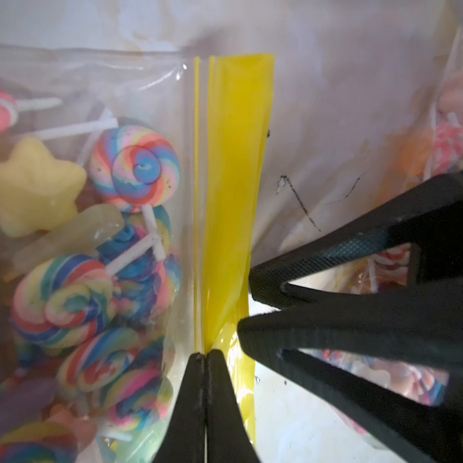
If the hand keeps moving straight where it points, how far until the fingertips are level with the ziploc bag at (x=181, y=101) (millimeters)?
35

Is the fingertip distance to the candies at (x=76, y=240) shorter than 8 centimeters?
Yes.

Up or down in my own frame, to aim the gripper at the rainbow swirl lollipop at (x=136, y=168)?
up

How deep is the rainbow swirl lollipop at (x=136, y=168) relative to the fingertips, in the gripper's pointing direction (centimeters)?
1.7

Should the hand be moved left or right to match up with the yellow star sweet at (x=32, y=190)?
left

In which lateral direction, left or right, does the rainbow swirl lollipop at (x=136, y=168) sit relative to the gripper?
left

